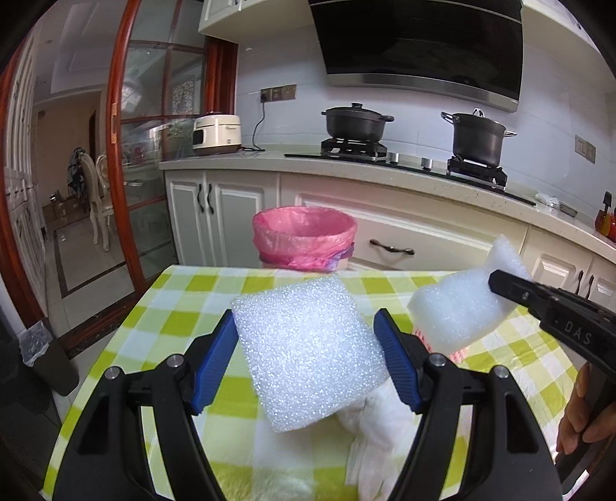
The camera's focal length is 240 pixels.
Operator: From the camera's point of view, which is nearer: the bin at pixel [303, 237] or the surface at [409, 323]?
Robot: The surface at [409, 323].
Operator: Does the surface at [441, 78] sit beyond the 0.4 meters mark from the camera?
Robot: Yes.
Operator: depth check: the surface at [163, 103] vs the surface at [308, 321], which is farther
Robot: The surface at [163, 103].
Operator: How far from the camera would you say the surface at [183, 236] is? Round it.
Robot: 1.14 meters.
Operator: What's the distance from my viewpoint to the surface at [250, 425]? Round it.
Robot: 0.20 meters.
Operator: camera to the surface at [419, 202] distance pls
Round it.
Robot: 0.54 meters.
